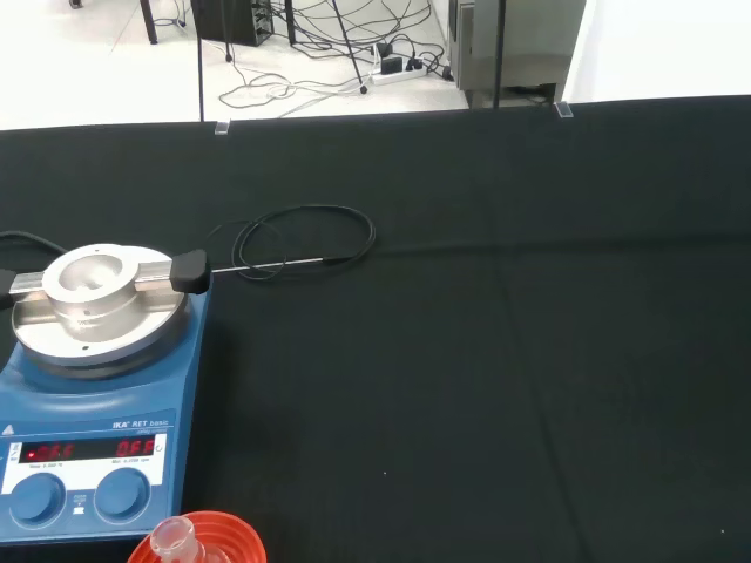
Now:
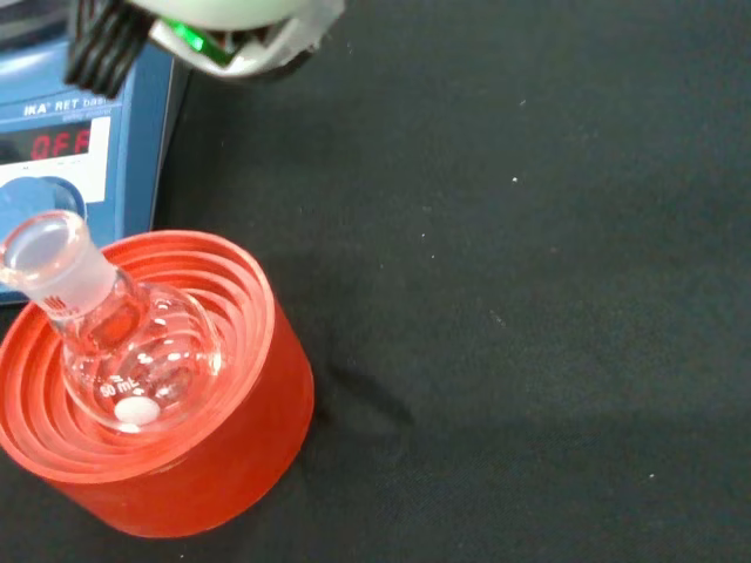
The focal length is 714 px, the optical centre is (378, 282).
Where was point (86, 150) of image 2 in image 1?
[151, 453]
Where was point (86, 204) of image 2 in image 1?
[151, 486]
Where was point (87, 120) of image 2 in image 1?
[152, 434]
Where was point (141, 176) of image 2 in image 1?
[180, 468]
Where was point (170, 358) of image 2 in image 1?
out of view
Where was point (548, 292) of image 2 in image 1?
[399, 545]
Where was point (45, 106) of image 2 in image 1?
[126, 423]
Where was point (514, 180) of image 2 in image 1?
[385, 474]
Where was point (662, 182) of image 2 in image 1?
[459, 482]
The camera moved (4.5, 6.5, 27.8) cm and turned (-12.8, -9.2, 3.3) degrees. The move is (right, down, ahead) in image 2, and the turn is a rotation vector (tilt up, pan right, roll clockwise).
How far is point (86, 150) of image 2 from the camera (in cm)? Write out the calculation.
Same point in image 1: (151, 453)
Lens distortion: small
With the camera's turn undone = (151, 453) rotated by (12.8, 9.2, -3.3) degrees = (282, 296)
Shift in x = 282 - 86 = 196 px
Pixels from centre = 282 - 378 = -96 px
Depth = (focal length * move right - pixels from centre * move ahead) / shift = (714 * 4.5 - (-96) * 27.8) / 196 = (3213 - (-2668.8)) / 196 = 5881.8 / 196 = 30.0 cm
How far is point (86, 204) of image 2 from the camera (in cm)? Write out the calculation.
Same point in image 1: (151, 486)
Lens distortion: small
With the camera's turn undone = (151, 486) rotated by (12.8, 9.2, -3.3) degrees = (285, 325)
Shift in x = 285 - 86 = 199 px
Pixels from centre = 285 - 378 = -93 px
Depth = (focal length * move right - pixels from centre * move ahead) / shift = (714 * 4.5 - (-93) * 27.8) / 199 = (3213 - (-2585.4)) / 199 = 5798.4 / 199 = 29.1 cm
